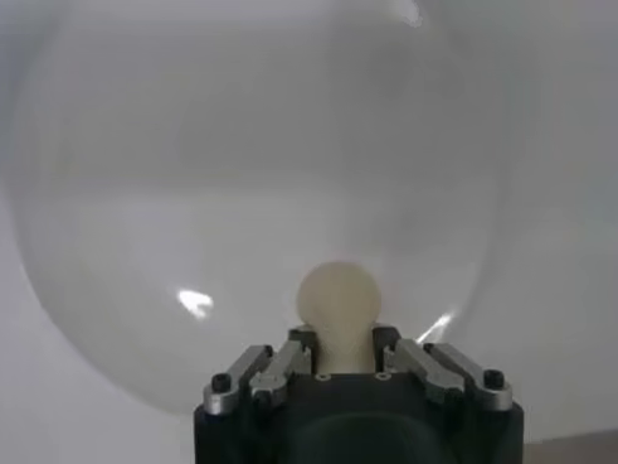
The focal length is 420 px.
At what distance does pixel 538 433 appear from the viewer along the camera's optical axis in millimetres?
338

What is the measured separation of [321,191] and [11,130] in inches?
7.96

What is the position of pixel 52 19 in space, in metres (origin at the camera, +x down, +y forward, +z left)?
(-0.132, 0.265, 0.160)

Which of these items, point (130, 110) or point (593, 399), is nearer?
point (130, 110)

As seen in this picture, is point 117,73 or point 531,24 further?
point 531,24

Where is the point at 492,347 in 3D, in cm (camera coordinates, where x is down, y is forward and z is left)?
(9.2, 32.2, -14.6)

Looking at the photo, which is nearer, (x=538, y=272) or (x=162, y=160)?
(x=162, y=160)

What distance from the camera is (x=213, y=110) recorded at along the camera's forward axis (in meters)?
0.276

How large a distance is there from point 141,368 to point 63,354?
0.054 m

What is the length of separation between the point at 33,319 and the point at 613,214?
43.6cm

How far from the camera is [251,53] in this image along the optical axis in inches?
10.70

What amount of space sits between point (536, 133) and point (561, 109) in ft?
0.086

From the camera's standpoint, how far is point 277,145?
28.3 centimetres

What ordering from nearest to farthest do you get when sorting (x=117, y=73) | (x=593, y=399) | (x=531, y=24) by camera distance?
1. (x=117, y=73)
2. (x=531, y=24)
3. (x=593, y=399)

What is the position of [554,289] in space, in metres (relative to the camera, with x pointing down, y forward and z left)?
(0.046, 0.321, -0.196)

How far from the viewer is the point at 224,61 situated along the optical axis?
0.889 feet

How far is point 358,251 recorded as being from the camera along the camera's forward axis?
0.974 ft

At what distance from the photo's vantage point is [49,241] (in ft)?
0.885

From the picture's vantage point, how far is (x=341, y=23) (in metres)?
0.269

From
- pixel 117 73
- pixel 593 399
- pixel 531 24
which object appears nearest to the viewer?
pixel 117 73

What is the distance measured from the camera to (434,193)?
0.295 meters

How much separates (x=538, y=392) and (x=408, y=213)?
19.2 cm

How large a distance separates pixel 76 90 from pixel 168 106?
0.053 metres
